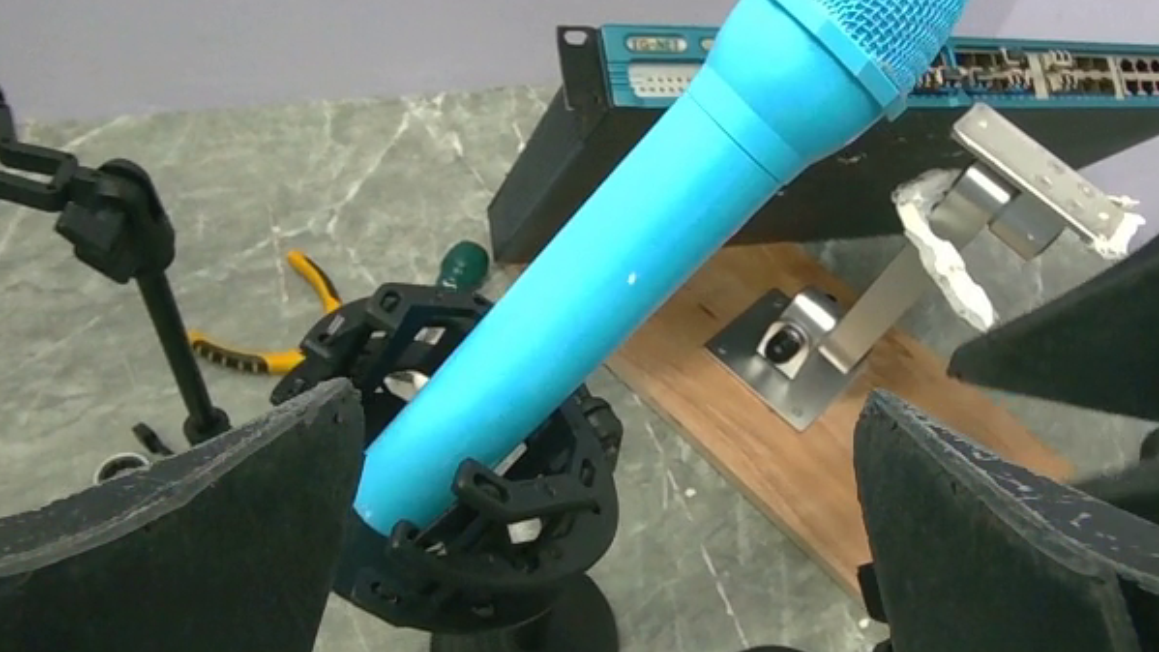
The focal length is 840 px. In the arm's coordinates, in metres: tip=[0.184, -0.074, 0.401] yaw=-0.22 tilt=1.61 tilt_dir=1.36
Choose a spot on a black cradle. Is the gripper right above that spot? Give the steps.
Black cradle: pixel (490, 540)
Where the gripper would land: below the image
Gap right in the image ~ -0.016 m
Gap up in the image ~ 0.016 m
Image right, in the arm's axes = (cos(yaw), sin(yaw)) = (cos(-0.22), sin(-0.22)) = (0.976, -0.218)
Image up, in the arm's axes = (-sin(yaw), cos(yaw)) = (0.218, 0.976)
Move = gap right * image right + gap up * image up = -0.016 * (0.976, -0.218) + 0.016 * (0.218, 0.976) = (-0.012, 0.019) m
Goal = tip + move = (0.184, -0.074) + (-0.012, 0.019) = (0.172, -0.055) m
Distance to move = sqrt((-0.012)**2 + 0.019**2) = 0.022 m
Lined up (within 0.02 m)? 0.022 >= 0.02, so no
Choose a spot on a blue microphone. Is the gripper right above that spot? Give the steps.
Blue microphone: pixel (656, 221)
Where the gripper would land: below the image
Gap right in the image ~ 0.013 m
Gap up in the image ~ 0.067 m
Image right, in the arm's axes = (cos(yaw), sin(yaw)) = (cos(-0.22), sin(-0.22)) = (0.976, -0.218)
Image up, in the arm's axes = (-sin(yaw), cos(yaw)) = (0.218, 0.976)
Move = gap right * image right + gap up * image up = 0.013 * (0.976, -0.218) + 0.067 * (0.218, 0.976) = (0.027, 0.063) m
Goal = tip + move = (0.184, -0.074) + (0.027, 0.063) = (0.211, -0.011) m
Distance to move = sqrt(0.027**2 + 0.063**2) = 0.069 m
Lined up (within 0.02 m)? 0.069 >= 0.02, so no
